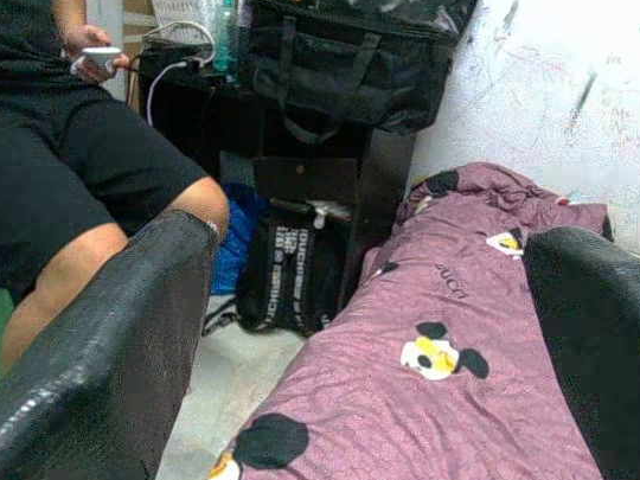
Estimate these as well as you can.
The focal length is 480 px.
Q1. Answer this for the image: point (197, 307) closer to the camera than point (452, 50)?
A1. yes

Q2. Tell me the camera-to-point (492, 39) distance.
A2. 120.6 cm

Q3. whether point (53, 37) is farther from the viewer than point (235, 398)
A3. no

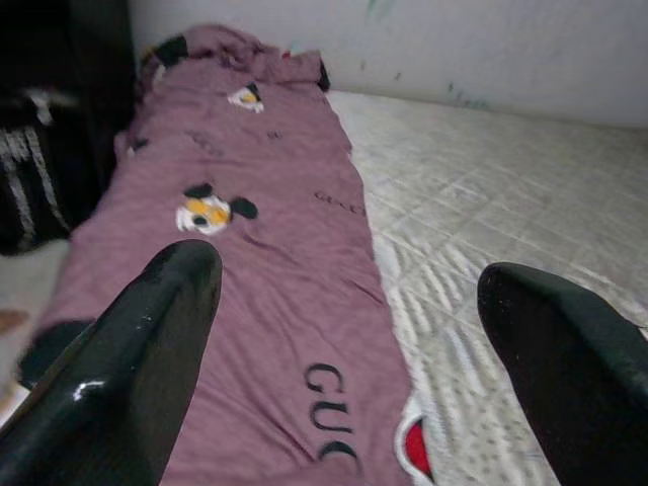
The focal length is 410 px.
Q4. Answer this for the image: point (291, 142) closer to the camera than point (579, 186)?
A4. yes

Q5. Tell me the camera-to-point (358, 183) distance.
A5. 80.7 cm

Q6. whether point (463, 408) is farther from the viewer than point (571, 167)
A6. no

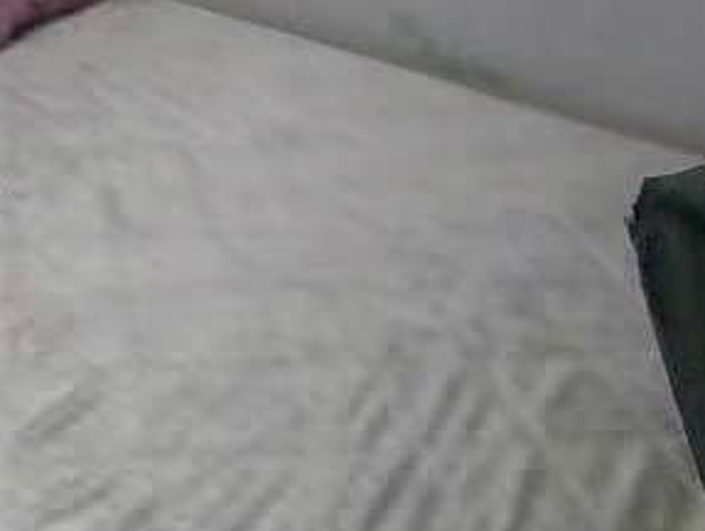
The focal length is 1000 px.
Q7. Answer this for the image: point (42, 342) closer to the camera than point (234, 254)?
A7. yes

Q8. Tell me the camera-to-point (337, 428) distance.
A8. 74.8 cm

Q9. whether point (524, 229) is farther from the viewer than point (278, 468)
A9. yes

